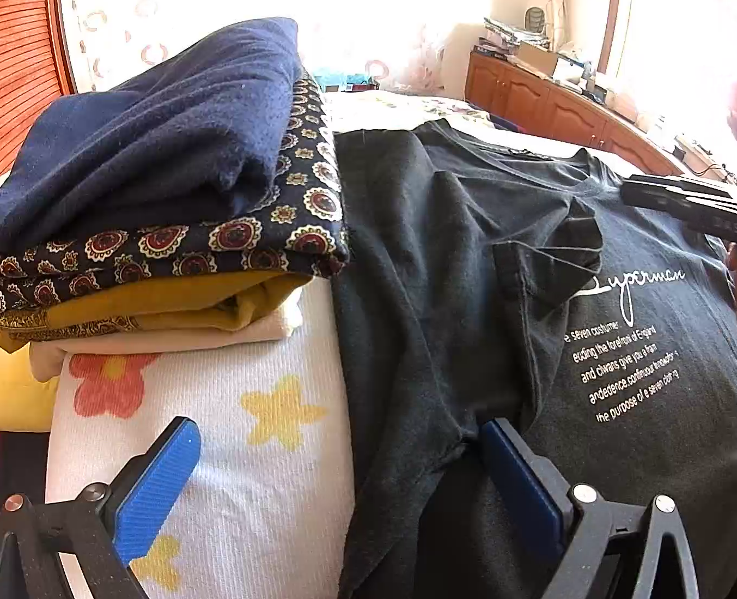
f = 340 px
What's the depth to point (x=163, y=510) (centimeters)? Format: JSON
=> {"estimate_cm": 6.8}
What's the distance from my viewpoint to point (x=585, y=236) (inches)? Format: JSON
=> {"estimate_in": 7.0}
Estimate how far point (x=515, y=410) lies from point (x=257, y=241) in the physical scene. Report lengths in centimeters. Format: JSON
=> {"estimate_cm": 10.9}
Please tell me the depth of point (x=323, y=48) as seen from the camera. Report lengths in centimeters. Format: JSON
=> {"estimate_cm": 151.6}
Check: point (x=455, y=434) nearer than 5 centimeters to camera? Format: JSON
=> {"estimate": false}
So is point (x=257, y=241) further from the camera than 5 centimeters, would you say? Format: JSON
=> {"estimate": true}
